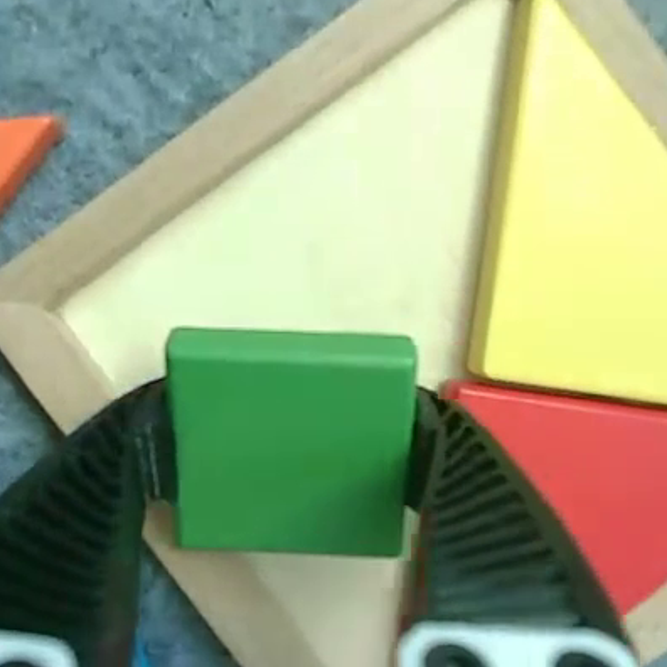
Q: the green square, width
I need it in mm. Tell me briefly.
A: The green square: about 35mm.
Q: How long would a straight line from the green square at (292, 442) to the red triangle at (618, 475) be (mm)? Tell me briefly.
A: Around 59mm, point to point.
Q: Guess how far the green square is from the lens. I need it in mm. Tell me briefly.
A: 113mm.
